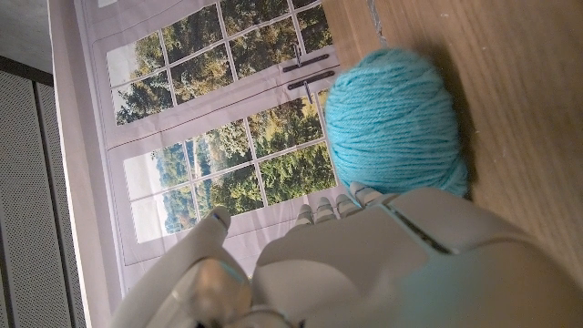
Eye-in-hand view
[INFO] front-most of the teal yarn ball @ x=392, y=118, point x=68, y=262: teal yarn ball @ x=392, y=118
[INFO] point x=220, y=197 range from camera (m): 0.56
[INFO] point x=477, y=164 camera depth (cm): 16
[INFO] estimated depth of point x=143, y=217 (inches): 23
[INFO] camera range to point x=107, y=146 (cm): 63
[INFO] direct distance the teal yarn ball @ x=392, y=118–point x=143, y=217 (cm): 69
